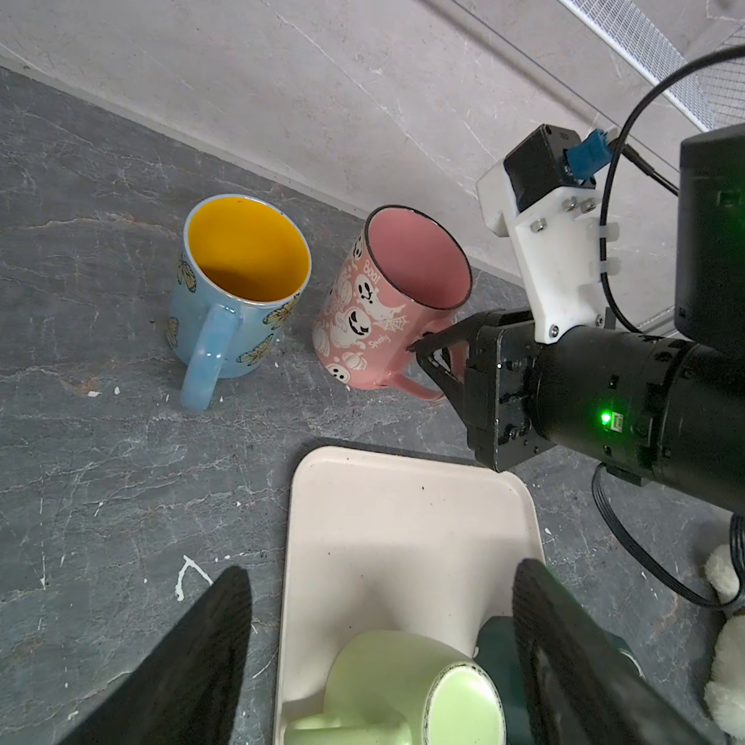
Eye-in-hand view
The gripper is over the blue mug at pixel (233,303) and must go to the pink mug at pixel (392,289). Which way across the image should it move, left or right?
right
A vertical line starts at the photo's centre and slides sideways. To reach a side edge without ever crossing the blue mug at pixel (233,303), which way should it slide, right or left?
right
